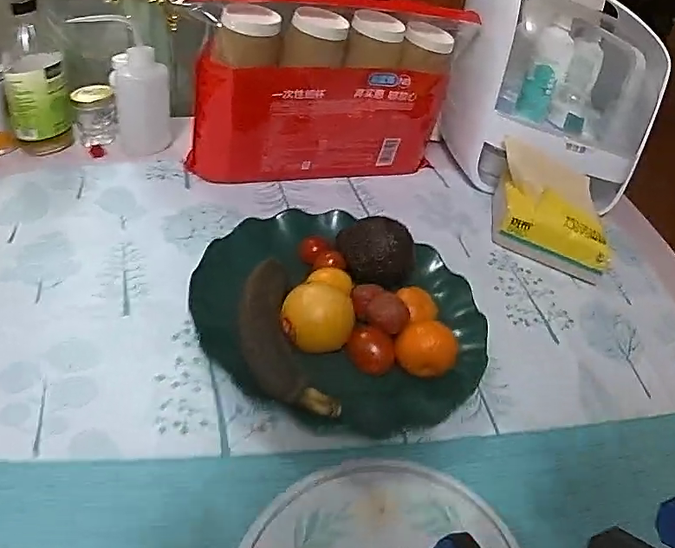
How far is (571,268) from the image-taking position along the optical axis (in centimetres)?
56.7

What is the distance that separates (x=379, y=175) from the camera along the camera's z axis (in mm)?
635

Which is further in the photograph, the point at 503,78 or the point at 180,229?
the point at 503,78

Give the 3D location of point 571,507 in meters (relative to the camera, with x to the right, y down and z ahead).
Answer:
(0.187, 0.160, 0.350)

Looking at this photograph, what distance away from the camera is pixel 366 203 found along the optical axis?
585 mm

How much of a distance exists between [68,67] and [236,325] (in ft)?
1.348

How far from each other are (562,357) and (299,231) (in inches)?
10.69

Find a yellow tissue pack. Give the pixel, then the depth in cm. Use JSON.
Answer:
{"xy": [550, 221], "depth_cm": 54.8}

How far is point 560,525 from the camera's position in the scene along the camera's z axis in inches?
13.27

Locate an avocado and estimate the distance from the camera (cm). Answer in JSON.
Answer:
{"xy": [374, 251], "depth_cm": 44.1}

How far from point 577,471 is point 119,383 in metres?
0.361

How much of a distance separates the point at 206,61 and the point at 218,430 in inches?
13.08

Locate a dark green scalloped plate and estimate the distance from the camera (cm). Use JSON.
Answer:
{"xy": [217, 307], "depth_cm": 39.8}

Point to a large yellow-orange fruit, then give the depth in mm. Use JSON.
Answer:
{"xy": [318, 318], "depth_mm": 375}

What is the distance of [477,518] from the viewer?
0.328 metres

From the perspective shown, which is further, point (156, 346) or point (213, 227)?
point (213, 227)

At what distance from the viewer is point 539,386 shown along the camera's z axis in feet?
1.426

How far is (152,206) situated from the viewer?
51.4 cm

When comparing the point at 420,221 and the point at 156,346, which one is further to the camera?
the point at 420,221

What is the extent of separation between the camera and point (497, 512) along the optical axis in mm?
335

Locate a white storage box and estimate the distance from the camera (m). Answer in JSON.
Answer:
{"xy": [559, 78], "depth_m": 0.639}

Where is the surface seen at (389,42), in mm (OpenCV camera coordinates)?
(64, -237, 511)

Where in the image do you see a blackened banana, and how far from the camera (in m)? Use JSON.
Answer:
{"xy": [262, 338], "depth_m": 0.360}
